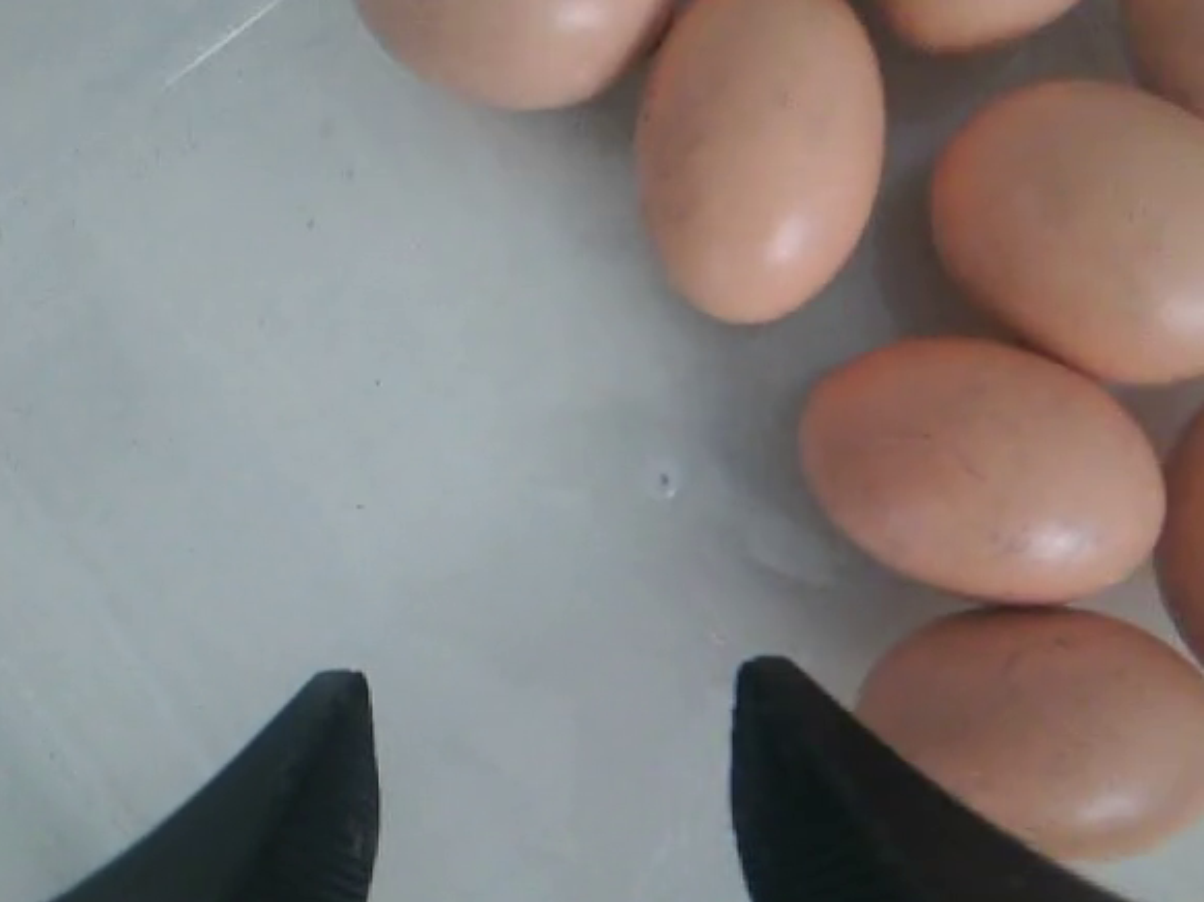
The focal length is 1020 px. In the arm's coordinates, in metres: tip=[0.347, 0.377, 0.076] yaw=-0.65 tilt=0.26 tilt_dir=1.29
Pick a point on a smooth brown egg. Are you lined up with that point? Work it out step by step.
Smooth brown egg: at (1054, 718)
Going straight down, the gripper lands at: (579, 564)
Offset right in the image ≈ 0.076 m
Offset up in the image ≈ -0.010 m
Image right, in the arm's axes = (cos(yaw), sin(yaw)) = (cos(-0.65), sin(-0.65)) = (0.796, -0.605)
Image up, in the arm's axes = (-sin(yaw), cos(yaw)) = (0.605, 0.796)
Move = offset right · image right + offset up · image up = 0.076 · (0.796, -0.605) + (-0.010) · (0.605, 0.796) = (0.054, -0.054) m
Target = tip + move = (0.347, 0.377) + (0.054, -0.054) = (0.401, 0.323) m
Distance to move = √(0.054² + (-0.054)²) = 0.076 m
Lined up (within 0.02 m)? 0.076 ≥ 0.02, so no
